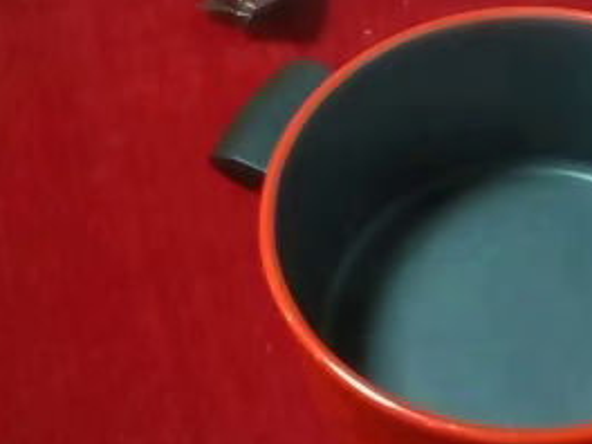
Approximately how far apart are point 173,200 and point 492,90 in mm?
114

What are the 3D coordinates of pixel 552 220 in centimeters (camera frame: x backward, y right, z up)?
(-42.0, 8.0, 0.0)

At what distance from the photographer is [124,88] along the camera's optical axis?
1.596 ft

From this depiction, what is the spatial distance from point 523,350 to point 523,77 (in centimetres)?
8.3

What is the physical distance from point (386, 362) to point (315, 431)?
0.029 m

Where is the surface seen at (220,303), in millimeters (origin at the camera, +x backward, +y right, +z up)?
(-430, -23, -26)

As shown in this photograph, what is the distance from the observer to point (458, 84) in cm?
41.0

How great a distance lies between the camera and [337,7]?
0.499m

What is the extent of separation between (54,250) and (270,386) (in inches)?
3.52

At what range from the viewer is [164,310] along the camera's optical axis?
43.1 cm

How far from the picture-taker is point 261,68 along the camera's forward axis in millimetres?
486

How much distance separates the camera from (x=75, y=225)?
45.4 centimetres

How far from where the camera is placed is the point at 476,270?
1.356ft

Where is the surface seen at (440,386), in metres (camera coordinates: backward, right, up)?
(-0.394, 0.042, -0.048)

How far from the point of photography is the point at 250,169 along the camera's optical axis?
385 millimetres

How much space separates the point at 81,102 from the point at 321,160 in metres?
0.126

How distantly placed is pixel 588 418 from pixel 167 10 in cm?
22.4

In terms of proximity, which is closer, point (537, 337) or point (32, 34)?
point (537, 337)

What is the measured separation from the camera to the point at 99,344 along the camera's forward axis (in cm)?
42.6
